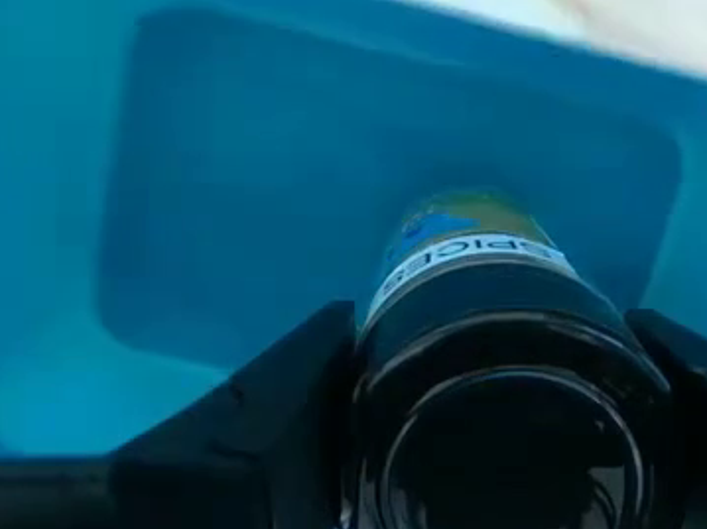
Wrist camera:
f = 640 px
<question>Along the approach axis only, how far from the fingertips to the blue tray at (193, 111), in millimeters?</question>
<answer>88 millimeters</answer>
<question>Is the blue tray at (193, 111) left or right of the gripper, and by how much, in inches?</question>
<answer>left 3.1 inches</answer>
